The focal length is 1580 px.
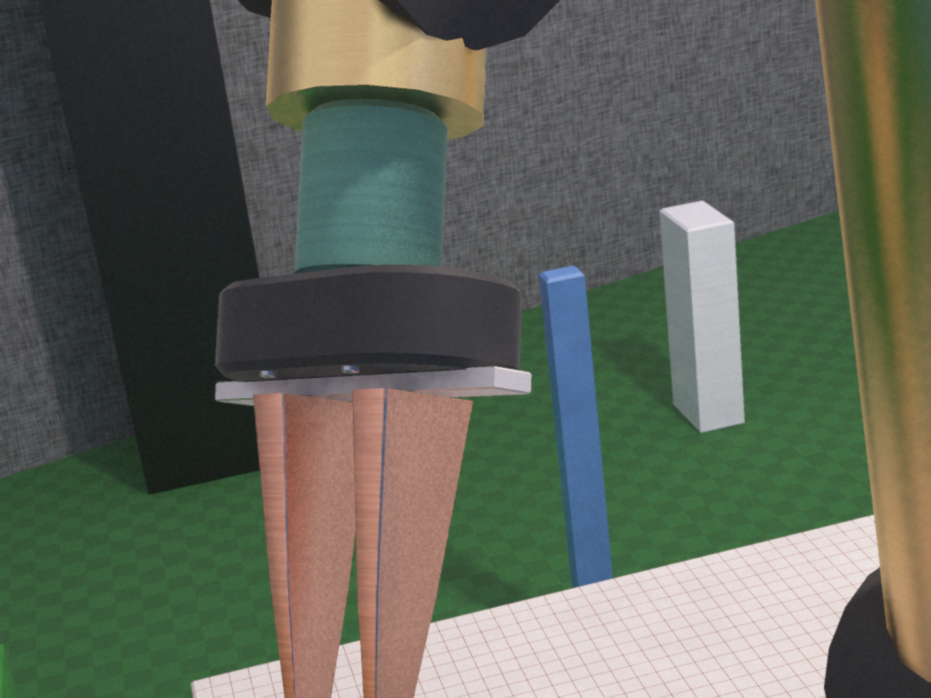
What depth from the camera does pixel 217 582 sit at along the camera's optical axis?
98.29 inches

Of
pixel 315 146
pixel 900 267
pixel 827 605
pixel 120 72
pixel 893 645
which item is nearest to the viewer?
pixel 315 146

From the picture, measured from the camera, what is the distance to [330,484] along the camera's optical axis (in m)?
0.475

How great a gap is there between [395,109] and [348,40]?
0.024 m

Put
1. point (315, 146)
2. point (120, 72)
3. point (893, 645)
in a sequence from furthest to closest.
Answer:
1. point (120, 72)
2. point (893, 645)
3. point (315, 146)

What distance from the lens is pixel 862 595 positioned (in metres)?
0.695

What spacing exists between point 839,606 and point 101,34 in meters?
1.859

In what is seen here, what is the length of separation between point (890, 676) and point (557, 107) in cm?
269.1

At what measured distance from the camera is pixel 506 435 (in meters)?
2.852

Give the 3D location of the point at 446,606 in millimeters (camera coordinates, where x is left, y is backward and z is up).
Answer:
(28, -2353, -384)

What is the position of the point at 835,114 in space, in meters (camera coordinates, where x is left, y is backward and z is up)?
(-0.131, -0.561, 0.083)

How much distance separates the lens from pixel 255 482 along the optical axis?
2.800 metres

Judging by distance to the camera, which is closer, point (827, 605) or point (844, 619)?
point (844, 619)

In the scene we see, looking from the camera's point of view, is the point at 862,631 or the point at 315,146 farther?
the point at 862,631

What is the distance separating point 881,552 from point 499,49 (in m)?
2.616

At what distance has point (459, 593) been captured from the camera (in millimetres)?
2381

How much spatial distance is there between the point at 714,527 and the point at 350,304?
210.3 cm

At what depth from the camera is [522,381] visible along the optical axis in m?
0.433

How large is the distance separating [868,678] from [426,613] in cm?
30.0

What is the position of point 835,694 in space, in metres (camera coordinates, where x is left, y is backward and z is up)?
(-0.162, -0.695, -0.152)

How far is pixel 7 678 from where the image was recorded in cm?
192.6

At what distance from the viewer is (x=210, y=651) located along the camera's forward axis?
231.7cm
